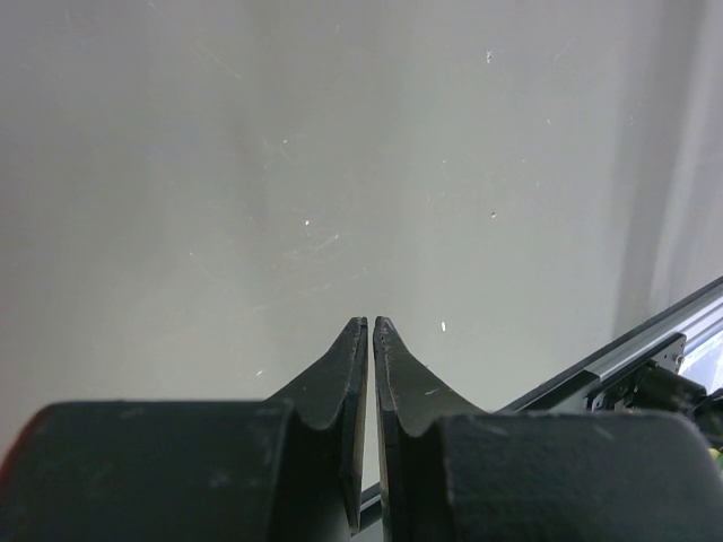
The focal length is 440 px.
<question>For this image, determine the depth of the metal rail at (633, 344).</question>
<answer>52.1 centimeters</answer>
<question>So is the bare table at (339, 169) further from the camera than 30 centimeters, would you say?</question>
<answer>no</answer>
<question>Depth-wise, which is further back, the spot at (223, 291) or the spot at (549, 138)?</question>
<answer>the spot at (549, 138)</answer>
